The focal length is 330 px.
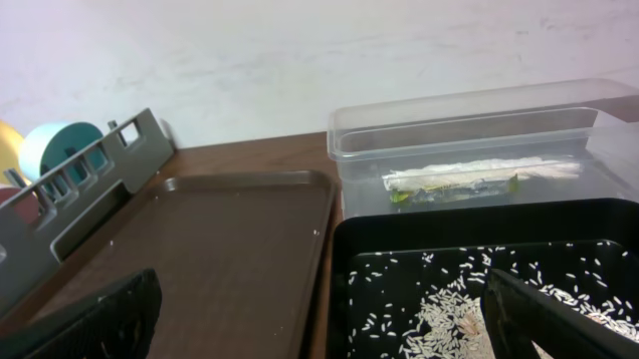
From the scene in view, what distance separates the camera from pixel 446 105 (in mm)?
421

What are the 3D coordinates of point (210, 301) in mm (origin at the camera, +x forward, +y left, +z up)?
(310, 104, -117)

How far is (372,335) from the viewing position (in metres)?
0.255

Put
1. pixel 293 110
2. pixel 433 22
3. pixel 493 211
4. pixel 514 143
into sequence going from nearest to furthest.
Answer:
pixel 514 143, pixel 493 211, pixel 433 22, pixel 293 110

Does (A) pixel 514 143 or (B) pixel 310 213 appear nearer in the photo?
(A) pixel 514 143

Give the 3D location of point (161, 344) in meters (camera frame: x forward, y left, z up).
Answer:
(0.278, 0.136, -0.142)

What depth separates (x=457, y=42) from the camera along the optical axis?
0.521m

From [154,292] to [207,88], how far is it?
0.558 meters

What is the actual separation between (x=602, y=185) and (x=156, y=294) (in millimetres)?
379

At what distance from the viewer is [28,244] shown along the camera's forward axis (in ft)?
1.150

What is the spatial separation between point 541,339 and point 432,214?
0.804ft

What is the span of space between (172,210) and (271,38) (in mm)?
317

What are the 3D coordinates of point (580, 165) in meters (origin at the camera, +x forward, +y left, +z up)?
(0.298, -0.239, 0.012)

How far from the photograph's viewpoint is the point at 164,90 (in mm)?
597

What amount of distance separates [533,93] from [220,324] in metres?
0.448

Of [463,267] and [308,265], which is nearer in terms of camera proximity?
[463,267]

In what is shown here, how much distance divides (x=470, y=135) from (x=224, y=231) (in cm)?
33.4

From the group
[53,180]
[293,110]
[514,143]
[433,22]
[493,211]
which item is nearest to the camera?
[514,143]

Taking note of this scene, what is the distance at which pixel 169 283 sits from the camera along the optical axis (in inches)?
13.37

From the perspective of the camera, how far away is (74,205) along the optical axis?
0.412 metres

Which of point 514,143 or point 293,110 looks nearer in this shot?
point 514,143

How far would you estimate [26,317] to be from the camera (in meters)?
0.328

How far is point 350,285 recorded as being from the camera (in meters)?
0.300
